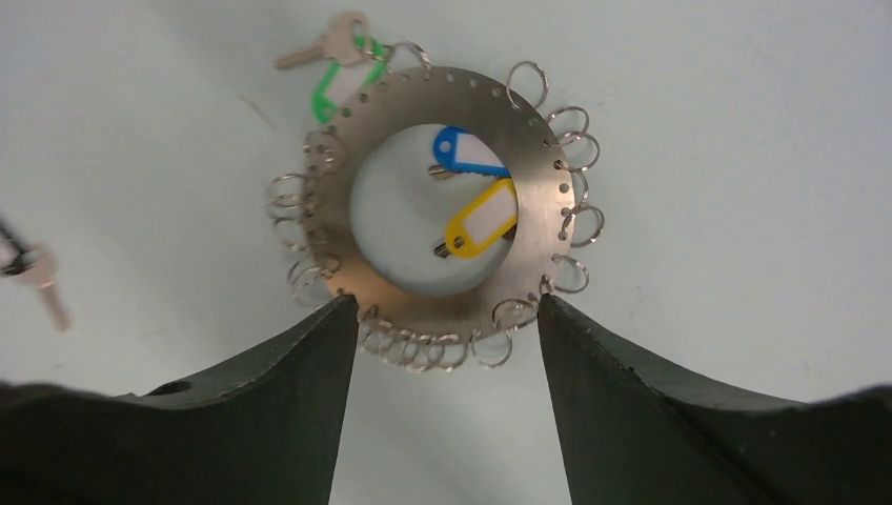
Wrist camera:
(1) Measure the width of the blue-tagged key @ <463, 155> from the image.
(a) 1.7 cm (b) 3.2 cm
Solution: a
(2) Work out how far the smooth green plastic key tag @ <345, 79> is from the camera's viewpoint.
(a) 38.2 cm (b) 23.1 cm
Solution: b
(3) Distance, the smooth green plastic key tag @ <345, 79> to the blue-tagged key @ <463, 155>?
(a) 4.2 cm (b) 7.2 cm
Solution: b
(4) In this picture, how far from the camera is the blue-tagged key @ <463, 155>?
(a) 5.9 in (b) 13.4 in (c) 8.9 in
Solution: c
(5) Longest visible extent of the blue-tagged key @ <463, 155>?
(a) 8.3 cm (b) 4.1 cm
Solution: b
